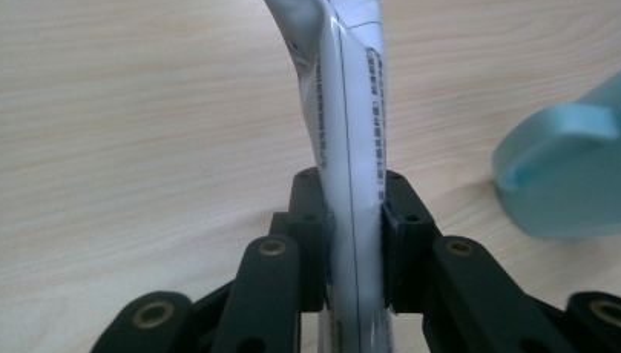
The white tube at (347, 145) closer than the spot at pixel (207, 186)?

Yes.

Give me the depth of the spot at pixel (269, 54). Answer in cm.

24.3 cm.

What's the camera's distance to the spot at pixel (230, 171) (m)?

0.205 m.

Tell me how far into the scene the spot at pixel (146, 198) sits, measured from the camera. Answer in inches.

7.4 in.

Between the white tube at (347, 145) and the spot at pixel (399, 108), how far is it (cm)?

18.3 cm.

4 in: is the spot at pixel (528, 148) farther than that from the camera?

Yes.

